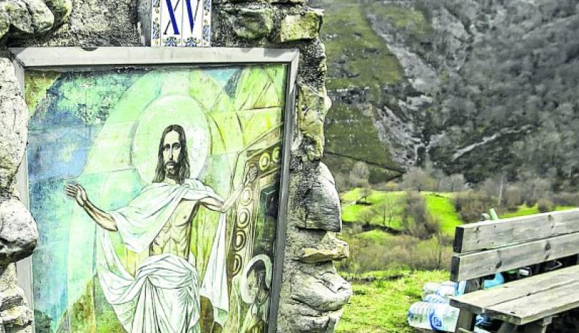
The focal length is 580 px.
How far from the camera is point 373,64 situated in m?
83.8

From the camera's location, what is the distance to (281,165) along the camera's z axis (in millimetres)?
5070

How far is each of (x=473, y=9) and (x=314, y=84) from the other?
90050 millimetres

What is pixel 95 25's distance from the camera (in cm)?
355

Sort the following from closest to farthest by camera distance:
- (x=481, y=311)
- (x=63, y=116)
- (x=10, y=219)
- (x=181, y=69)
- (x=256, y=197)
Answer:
(x=10, y=219)
(x=63, y=116)
(x=181, y=69)
(x=256, y=197)
(x=481, y=311)

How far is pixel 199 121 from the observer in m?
4.23

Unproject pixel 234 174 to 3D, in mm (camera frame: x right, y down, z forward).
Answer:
(-454, 67, 4602)

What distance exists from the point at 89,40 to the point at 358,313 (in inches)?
270

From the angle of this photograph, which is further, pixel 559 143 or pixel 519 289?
pixel 559 143

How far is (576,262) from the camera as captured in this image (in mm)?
8954

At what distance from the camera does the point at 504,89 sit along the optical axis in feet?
216

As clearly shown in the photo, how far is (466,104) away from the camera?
70.0m

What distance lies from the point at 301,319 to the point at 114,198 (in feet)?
7.30

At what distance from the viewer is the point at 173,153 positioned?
13.2ft

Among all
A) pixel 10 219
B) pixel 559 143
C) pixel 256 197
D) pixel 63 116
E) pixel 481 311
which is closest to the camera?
pixel 10 219

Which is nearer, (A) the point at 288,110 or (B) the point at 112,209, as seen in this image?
(B) the point at 112,209

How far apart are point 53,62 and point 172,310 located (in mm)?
1974

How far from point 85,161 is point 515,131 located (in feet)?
193

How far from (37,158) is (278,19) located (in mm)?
2224

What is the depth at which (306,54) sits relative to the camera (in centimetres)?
515

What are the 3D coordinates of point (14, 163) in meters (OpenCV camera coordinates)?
(-1.46, -0.03, 2.90)

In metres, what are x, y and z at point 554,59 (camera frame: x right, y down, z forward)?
(24.24, -9.72, 65.75)

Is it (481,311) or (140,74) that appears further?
(481,311)
